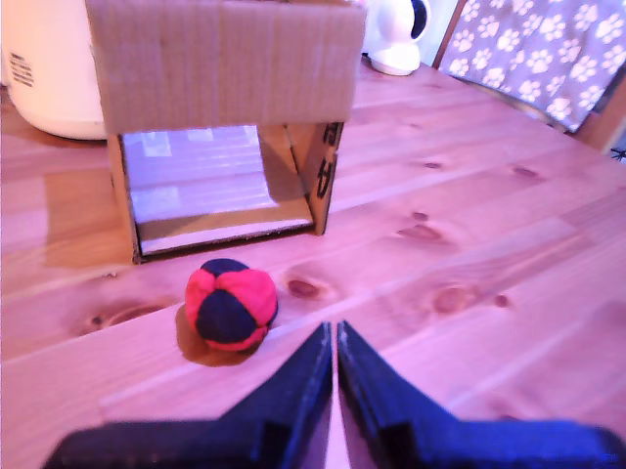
camera-to-point (117, 25) distance = 0.207 m.
the footbag depth (from camera) = 0.237 m.
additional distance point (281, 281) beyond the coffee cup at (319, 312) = Not in the image.
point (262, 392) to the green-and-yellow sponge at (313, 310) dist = Not found.
Distance (point (14, 194), point (297, 403)) = 0.363 m.
